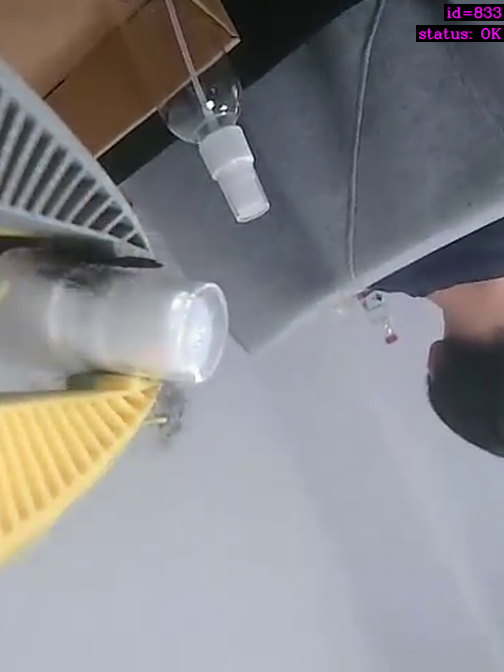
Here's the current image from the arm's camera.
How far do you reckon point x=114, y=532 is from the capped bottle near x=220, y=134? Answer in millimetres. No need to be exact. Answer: 849 mm
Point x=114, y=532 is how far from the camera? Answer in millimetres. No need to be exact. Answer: 1018 mm
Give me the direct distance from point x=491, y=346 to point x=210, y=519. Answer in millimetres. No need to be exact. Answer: 736 mm
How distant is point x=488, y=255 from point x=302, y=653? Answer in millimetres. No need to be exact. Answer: 1007 mm
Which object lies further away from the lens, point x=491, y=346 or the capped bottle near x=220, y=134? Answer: point x=491, y=346
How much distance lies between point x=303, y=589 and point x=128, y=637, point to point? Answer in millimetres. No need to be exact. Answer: 546 mm
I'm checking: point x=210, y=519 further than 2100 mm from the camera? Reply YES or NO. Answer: NO
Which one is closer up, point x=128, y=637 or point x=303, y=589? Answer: point x=128, y=637
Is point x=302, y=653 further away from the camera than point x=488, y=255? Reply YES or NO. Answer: YES
